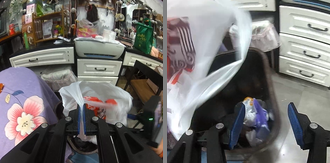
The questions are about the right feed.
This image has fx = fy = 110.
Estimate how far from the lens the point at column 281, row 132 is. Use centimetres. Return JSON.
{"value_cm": 62.9}
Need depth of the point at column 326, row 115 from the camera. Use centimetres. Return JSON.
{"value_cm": 59.4}
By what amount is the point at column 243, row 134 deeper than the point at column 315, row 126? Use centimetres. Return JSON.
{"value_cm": 27.2}
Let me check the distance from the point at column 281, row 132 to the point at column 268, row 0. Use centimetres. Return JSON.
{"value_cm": 79.7}
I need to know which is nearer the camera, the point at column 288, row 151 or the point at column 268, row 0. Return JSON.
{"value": "point at column 268, row 0"}
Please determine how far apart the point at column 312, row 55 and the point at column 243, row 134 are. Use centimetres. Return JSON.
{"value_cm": 56.4}
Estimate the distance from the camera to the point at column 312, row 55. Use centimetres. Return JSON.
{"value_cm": 54.9}
